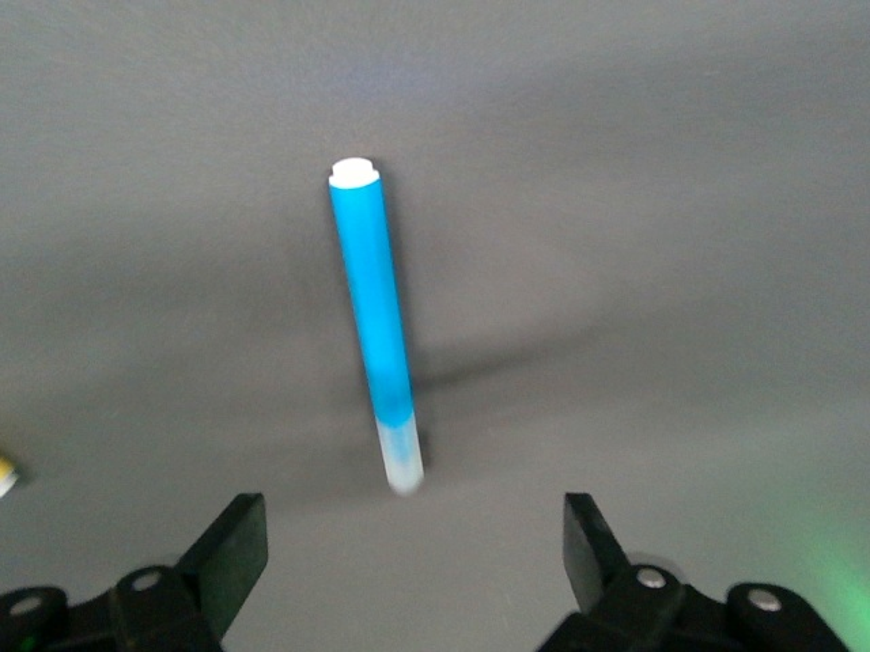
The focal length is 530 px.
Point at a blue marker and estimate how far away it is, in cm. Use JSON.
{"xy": [355, 182], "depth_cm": 15.9}
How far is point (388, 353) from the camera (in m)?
0.192
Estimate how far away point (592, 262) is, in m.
0.189
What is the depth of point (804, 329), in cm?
21.1
